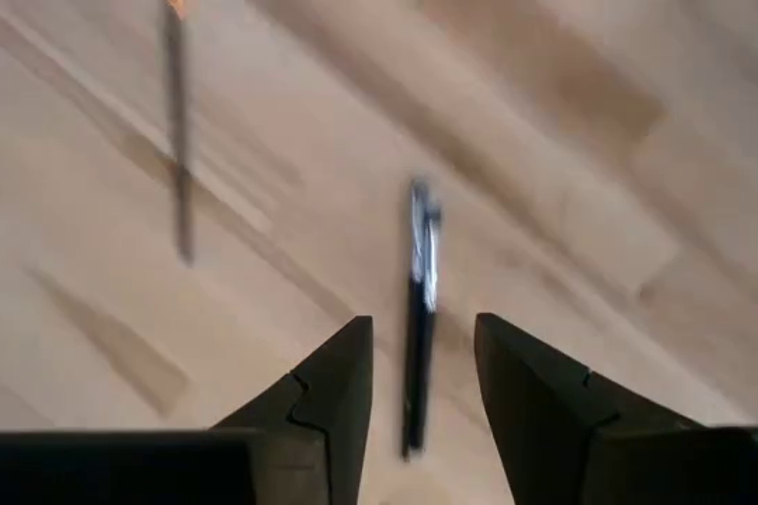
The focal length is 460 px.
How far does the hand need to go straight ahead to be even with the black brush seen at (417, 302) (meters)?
~0.116m
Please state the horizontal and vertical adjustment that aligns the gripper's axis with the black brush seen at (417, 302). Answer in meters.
right: 0.005m, down: 0.052m
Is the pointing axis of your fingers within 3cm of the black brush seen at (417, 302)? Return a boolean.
false
